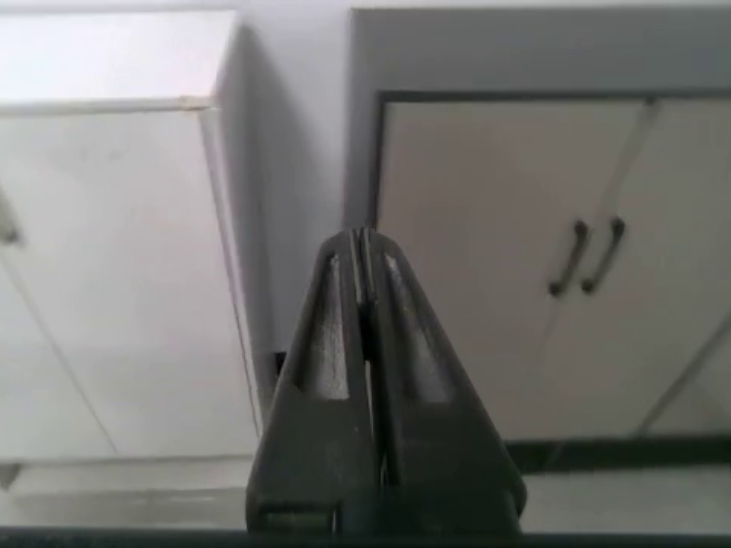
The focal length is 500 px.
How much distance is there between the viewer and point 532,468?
3.892 ft

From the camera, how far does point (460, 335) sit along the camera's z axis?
85.7 cm

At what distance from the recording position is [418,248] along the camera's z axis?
2.300 ft

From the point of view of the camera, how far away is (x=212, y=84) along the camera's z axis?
1.753 ft

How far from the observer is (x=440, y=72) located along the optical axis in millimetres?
544
